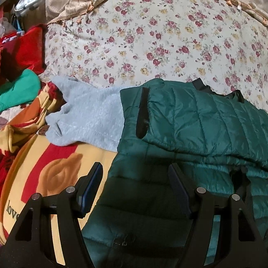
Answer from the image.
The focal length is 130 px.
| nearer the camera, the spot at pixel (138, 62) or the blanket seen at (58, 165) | The blanket seen at (58, 165) |
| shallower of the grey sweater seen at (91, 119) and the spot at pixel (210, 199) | The spot at pixel (210, 199) |
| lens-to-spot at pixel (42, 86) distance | 34 cm |
